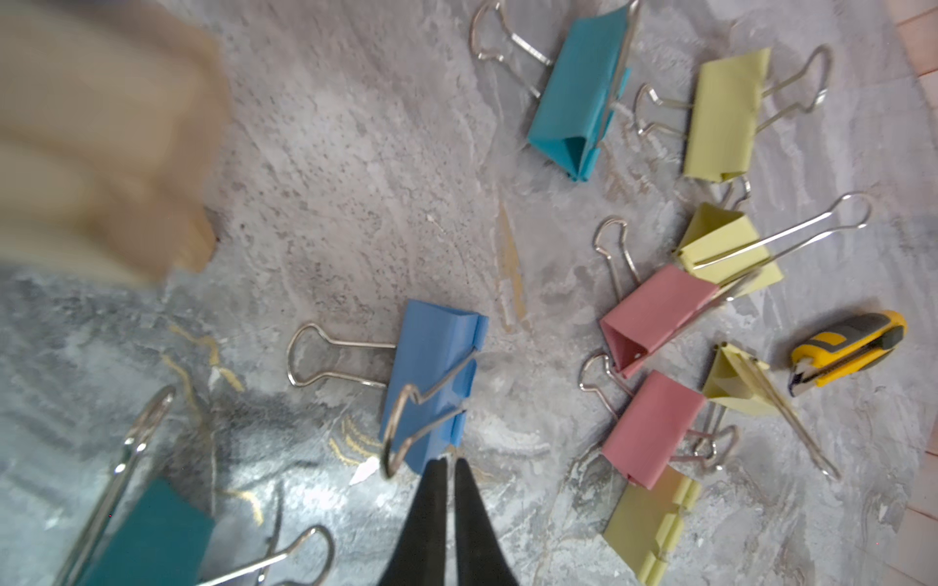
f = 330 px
* **EE vertical move in image to aim at the teal binder clip @ (587, 80):** up
* **the teal binder clip @ (587, 80) z-depth:** 0.119 m
* **sideways move to the teal binder clip @ (587, 80):** 0.049 m right
